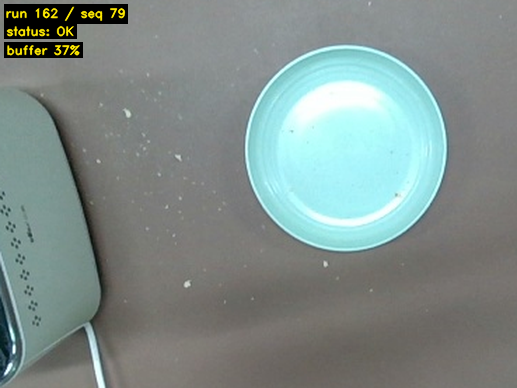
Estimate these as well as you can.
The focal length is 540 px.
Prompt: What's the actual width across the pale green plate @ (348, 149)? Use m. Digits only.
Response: 0.200

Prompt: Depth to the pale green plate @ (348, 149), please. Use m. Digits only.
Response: 0.550

